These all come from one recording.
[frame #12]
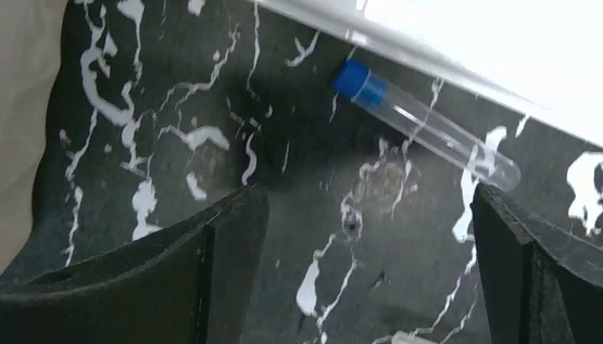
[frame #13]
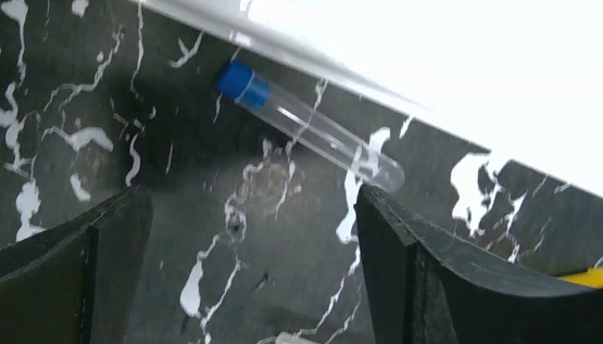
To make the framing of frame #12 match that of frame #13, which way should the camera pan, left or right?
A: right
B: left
A
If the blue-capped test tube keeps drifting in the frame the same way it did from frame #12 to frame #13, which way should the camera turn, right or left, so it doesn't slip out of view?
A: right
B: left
B
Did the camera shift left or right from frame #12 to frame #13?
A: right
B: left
A
